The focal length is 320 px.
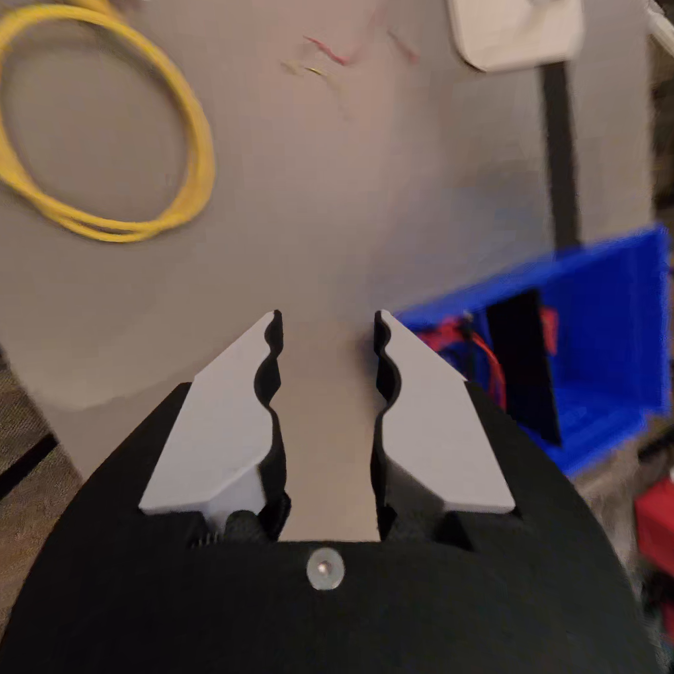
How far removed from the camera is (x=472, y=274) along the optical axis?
0.38m

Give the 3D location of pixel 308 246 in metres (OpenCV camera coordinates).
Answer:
(-0.028, -0.086, 0.312)

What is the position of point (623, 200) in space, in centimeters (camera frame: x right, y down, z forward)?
(38.6, -18.3, 45.2)

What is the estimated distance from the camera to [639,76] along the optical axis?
42.3cm

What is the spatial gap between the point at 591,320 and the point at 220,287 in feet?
1.44

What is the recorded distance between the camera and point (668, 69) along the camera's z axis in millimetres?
1410

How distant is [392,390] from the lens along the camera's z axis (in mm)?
99

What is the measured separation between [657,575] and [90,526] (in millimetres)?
3413

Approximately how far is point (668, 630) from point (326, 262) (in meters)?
3.57

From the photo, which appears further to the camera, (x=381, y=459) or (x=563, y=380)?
(x=563, y=380)

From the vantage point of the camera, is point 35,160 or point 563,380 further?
point 563,380

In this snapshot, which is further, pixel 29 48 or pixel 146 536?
pixel 29 48

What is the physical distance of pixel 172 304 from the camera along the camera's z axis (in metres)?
0.28

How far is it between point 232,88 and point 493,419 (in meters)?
0.32

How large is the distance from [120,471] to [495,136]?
1.463 feet

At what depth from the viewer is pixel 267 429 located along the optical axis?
7.6 cm

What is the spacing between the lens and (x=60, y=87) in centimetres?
23.0

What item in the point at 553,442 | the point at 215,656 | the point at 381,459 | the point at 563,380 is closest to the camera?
the point at 215,656

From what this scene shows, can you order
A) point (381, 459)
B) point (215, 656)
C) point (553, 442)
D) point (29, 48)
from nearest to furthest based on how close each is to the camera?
1. point (215, 656)
2. point (381, 459)
3. point (29, 48)
4. point (553, 442)

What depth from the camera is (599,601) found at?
0.162ft

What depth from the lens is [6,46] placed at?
21.5 centimetres

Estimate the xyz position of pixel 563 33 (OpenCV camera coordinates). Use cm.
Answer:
(24.6, -33.0, 36.9)

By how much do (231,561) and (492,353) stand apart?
39.1cm
